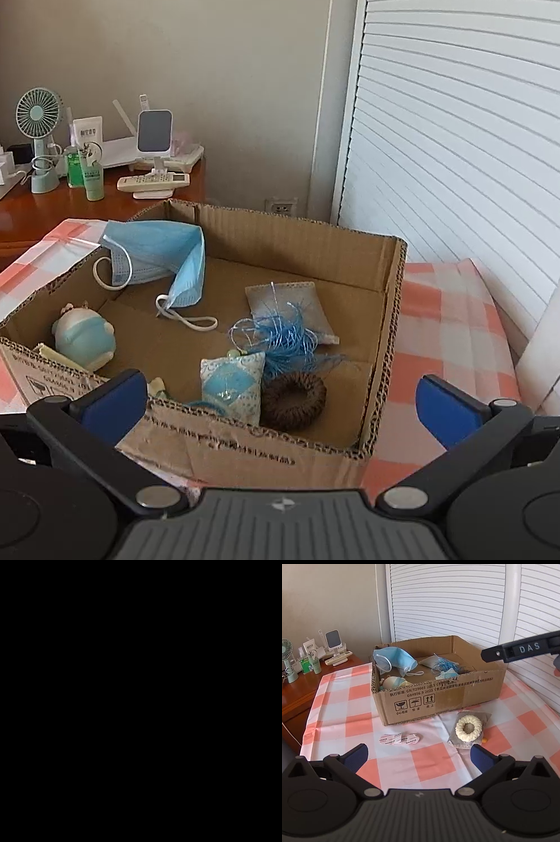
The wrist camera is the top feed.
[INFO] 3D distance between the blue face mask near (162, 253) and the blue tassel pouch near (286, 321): 14cm.
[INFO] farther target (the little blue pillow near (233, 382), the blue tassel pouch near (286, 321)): The blue tassel pouch.
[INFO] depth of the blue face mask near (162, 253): 38cm.
